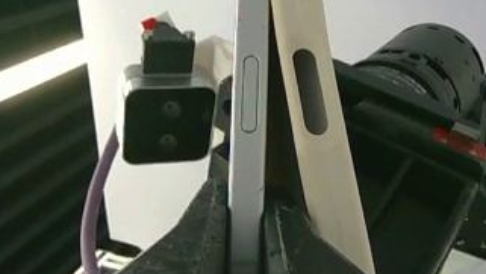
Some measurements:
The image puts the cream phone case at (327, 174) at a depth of 13 centimeters.
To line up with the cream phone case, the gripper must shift right.
